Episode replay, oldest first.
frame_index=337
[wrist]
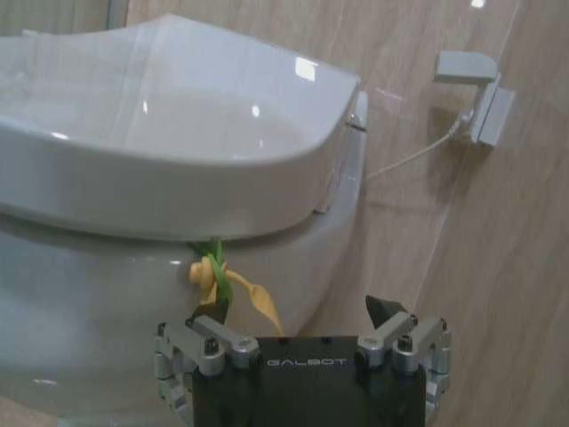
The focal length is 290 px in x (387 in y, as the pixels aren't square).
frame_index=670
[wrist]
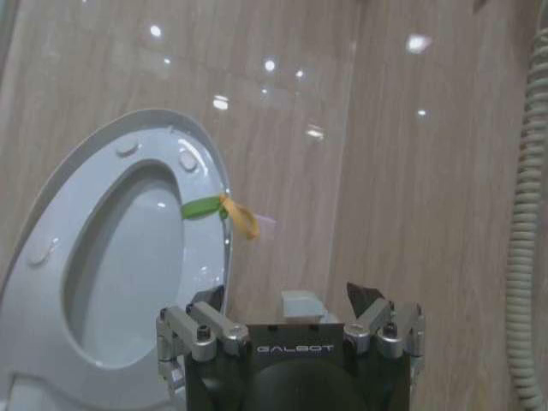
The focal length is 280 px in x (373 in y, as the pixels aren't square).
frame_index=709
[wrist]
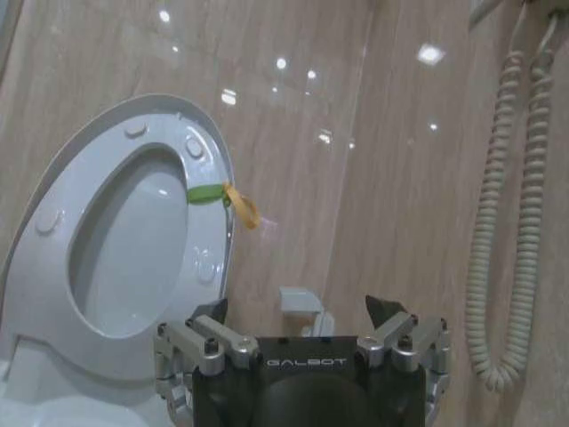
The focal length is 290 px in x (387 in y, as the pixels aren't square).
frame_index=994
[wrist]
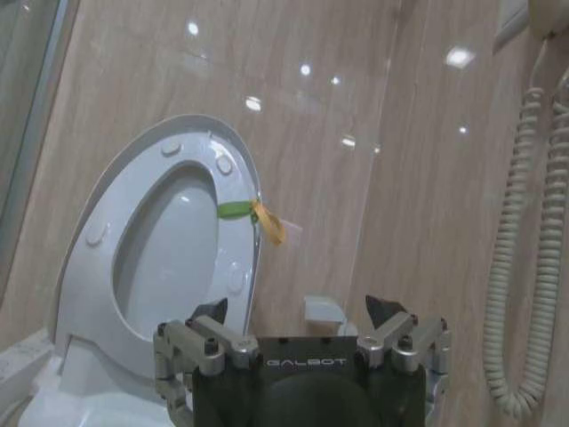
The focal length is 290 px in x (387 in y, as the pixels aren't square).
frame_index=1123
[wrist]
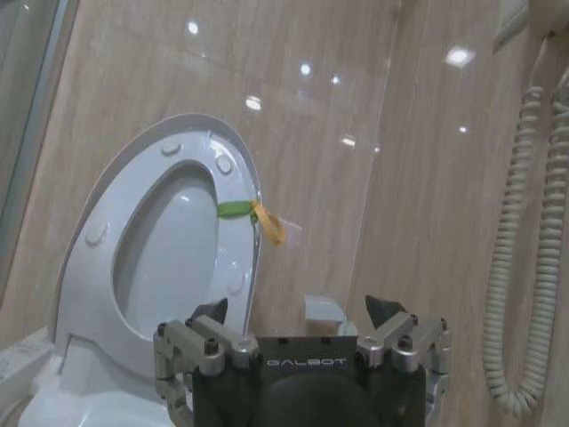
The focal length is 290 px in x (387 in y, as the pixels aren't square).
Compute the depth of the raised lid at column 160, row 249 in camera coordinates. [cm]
~65.7 cm
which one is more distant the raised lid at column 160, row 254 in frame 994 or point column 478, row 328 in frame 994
the raised lid at column 160, row 254 in frame 994
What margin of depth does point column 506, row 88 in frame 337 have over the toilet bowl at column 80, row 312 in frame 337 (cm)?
~45.6 cm
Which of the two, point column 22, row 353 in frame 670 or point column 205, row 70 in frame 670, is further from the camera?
point column 205, row 70 in frame 670
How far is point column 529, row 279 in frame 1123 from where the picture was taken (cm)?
~31.0 cm
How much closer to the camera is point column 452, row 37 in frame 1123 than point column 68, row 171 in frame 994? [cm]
32.3 cm
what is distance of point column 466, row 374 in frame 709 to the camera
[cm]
~34.1 cm
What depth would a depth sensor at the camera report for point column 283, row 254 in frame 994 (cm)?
~96.8 cm
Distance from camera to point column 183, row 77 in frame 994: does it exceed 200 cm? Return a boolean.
false
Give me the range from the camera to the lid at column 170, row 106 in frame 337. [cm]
~26.4 cm
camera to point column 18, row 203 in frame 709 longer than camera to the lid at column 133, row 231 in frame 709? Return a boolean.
true
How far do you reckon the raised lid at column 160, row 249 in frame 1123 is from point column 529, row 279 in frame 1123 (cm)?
~65.4 cm
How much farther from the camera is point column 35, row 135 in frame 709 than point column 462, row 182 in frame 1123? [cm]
37.6 cm
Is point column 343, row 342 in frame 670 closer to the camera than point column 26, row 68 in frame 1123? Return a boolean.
true
